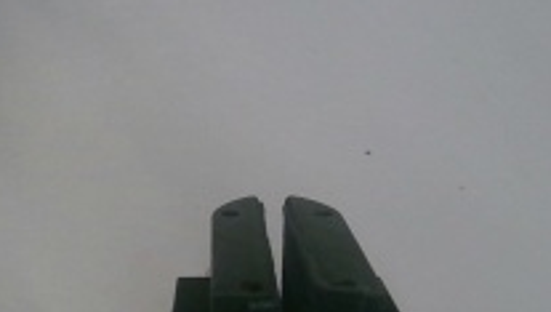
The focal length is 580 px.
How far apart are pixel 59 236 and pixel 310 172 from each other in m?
0.099

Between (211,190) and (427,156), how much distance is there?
94 mm

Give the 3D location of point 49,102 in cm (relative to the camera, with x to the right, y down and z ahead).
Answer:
(-9.2, -2.2, 23.0)

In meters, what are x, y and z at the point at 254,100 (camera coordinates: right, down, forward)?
(-0.010, -0.024, 0.252)

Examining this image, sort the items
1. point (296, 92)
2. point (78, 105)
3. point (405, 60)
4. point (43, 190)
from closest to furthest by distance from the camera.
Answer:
point (43, 190)
point (78, 105)
point (296, 92)
point (405, 60)

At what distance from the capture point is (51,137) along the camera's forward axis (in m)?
0.220

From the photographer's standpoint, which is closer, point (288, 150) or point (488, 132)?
point (288, 150)

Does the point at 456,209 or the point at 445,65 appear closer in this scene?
the point at 456,209

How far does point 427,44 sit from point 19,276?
0.215 metres

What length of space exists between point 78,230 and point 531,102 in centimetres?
21.1

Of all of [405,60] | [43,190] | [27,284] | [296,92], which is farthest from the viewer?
[405,60]

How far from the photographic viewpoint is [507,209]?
0.242 meters

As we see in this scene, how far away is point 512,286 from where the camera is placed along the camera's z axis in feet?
0.720

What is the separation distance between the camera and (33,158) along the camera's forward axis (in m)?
0.212

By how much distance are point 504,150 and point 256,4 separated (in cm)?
13.3

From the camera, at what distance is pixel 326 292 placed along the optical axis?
0.231 feet

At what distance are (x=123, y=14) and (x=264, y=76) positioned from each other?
73mm

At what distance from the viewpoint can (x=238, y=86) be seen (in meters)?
0.255

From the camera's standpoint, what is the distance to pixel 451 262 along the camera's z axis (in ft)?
0.724

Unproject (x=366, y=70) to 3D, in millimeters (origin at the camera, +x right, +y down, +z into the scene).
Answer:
(40, -38, 276)

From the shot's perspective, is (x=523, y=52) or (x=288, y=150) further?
(x=523, y=52)

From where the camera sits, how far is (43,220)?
19.7 centimetres

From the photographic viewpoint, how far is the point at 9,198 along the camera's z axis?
0.656 ft
